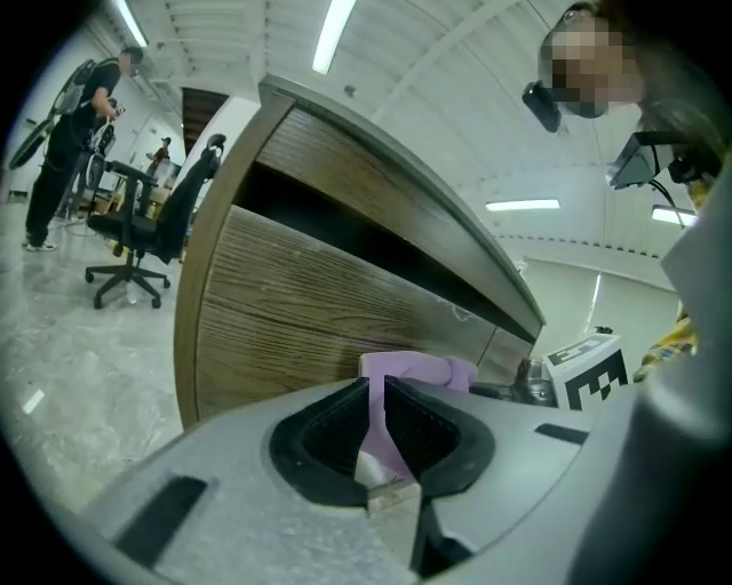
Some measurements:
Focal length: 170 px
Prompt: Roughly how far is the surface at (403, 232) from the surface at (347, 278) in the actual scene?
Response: 5.9 centimetres.

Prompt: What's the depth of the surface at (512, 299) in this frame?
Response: 26.2 centimetres.

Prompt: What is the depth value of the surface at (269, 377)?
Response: 11.8 centimetres.

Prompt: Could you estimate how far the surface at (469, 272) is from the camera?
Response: 18.5 centimetres.

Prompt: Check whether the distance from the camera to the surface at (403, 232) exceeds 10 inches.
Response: No.

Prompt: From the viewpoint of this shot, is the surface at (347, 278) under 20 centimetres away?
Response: Yes.

